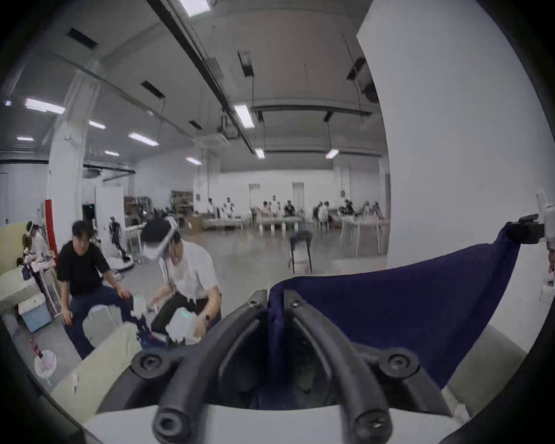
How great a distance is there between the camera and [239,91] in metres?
4.71

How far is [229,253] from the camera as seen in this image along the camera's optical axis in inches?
169.42

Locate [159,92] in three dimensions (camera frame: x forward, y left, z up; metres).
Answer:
(3.813, 4.057, 4.512)

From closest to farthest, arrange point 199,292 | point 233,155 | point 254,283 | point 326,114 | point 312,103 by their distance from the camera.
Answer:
point 199,292 < point 254,283 < point 312,103 < point 326,114 < point 233,155

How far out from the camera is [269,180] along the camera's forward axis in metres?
8.48

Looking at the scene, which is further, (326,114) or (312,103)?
(326,114)

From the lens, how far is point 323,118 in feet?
23.14

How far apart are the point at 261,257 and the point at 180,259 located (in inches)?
120.96

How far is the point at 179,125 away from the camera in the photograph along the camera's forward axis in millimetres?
6273

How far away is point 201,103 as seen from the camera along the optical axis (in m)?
5.11

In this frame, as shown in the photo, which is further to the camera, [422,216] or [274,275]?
[274,275]

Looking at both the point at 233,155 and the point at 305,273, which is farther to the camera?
the point at 233,155

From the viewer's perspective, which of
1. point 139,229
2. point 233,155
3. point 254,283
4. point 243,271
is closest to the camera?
point 254,283

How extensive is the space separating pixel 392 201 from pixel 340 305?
4.179ft

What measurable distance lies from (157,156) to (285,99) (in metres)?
8.09

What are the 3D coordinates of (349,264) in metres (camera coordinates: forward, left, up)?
(3.133, -1.443, -0.847)

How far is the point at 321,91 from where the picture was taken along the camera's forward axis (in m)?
4.74

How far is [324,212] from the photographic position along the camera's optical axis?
6.70 metres

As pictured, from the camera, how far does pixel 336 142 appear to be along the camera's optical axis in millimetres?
8443

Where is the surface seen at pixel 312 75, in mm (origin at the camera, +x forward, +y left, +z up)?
(3986, -1127, 4626)

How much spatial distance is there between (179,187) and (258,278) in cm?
815.0

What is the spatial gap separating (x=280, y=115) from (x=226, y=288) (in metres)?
7.51

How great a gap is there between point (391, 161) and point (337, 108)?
3.69 meters
